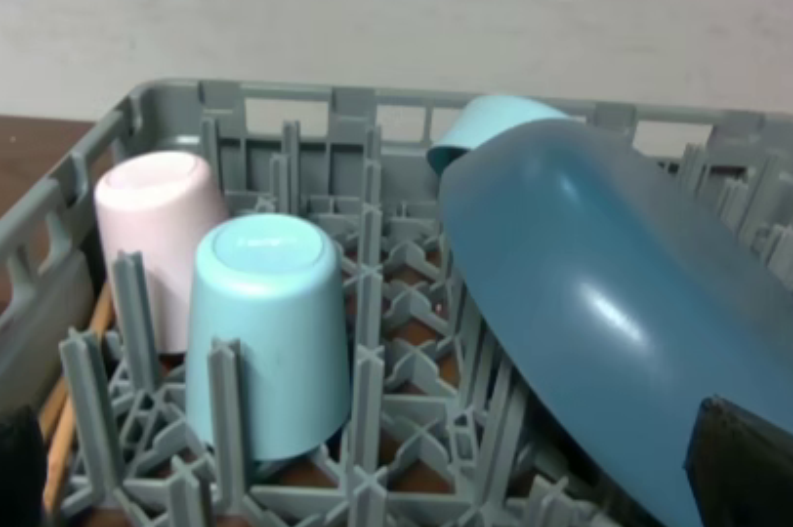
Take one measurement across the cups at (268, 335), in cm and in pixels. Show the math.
Actual span ≈ 11.0 cm
Endpoints: (268, 213), (268, 471)
Apparent span = 471 - 213 = 258 px
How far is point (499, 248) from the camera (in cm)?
20.6
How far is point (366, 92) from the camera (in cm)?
44.7
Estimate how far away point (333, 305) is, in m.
0.251
